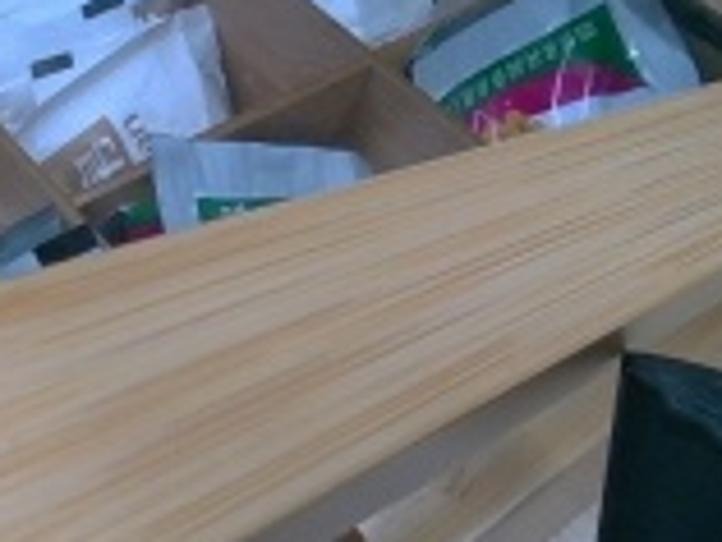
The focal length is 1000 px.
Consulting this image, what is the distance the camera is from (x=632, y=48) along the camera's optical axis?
23.0cm

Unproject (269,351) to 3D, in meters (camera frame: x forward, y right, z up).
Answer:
(0.086, -0.008, -0.007)

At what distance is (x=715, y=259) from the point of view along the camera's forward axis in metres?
0.124

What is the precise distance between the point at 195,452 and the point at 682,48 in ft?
0.595

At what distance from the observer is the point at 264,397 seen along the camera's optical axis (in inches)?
3.23

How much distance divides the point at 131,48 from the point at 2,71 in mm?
27

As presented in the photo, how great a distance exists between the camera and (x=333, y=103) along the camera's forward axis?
0.193 m

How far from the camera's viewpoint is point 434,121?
0.191 meters

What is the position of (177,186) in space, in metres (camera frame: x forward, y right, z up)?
(0.157, -0.029, 0.013)

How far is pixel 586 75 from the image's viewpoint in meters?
0.226

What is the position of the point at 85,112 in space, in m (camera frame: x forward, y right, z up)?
(0.194, -0.055, 0.031)

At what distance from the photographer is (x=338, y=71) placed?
0.192m

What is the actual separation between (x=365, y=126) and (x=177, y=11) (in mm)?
56

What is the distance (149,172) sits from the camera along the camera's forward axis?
0.537 feet

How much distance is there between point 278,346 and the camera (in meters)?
0.087

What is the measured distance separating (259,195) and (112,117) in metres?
0.042
